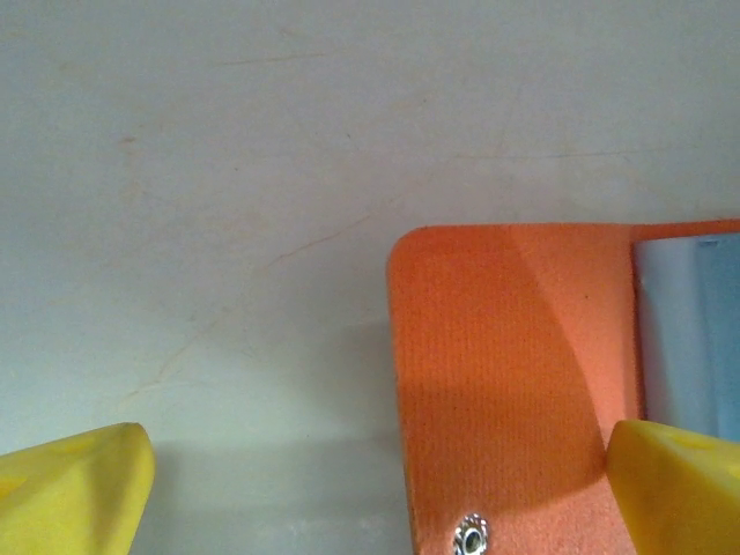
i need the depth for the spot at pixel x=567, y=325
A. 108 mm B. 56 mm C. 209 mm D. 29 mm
A
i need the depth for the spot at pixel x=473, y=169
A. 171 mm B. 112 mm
B
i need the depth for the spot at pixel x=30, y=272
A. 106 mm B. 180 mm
A
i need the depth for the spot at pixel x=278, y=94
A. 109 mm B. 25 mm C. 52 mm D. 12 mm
A
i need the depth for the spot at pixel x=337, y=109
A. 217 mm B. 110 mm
B
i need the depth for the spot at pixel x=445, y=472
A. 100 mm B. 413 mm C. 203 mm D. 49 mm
A
